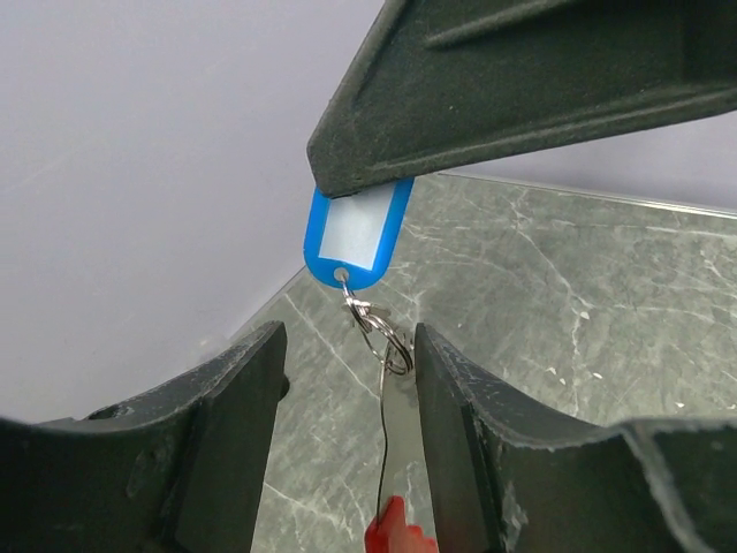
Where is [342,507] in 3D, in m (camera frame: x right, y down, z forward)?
(-0.023, 0.211, 0.414)

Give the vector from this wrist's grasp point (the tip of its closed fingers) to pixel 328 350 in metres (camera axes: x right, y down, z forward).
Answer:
(-0.049, 0.070, 0.412)

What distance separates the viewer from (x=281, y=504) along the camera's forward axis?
1.430ft

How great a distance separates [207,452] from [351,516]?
37.7 cm

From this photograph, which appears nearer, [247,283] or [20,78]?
[20,78]

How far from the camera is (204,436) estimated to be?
7.5 centimetres

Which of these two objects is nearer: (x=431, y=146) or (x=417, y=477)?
(x=431, y=146)

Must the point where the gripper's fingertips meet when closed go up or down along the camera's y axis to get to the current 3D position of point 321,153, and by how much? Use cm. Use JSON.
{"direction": "up", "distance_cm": 4.6}

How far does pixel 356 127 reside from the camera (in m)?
0.095

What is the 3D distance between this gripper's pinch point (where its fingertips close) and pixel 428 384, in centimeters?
3.9

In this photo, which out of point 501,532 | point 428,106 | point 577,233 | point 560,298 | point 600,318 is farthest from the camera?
point 577,233

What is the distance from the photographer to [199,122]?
0.544 meters

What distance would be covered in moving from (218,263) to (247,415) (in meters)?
0.551

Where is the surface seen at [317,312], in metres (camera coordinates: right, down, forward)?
(-0.069, 0.046, 0.620)

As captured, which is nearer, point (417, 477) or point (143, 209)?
point (417, 477)

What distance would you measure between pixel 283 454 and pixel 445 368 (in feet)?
1.381

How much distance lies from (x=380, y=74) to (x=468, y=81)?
1.7 centimetres

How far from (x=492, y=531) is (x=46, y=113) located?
537 millimetres

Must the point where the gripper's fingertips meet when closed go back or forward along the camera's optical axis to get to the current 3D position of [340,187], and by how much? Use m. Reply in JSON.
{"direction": "back", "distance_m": 0.050}

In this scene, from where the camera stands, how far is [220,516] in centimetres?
8.5

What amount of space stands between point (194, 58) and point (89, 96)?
0.407 feet

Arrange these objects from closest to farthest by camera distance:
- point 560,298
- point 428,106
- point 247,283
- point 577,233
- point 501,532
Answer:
point 501,532 → point 428,106 → point 560,298 → point 577,233 → point 247,283

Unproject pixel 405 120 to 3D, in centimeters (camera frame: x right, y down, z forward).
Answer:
(0.8, -3.3, 9.3)

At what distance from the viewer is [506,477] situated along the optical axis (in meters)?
0.053

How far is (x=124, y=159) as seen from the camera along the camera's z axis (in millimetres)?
498

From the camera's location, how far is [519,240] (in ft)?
1.939

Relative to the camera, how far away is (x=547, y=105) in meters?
0.086
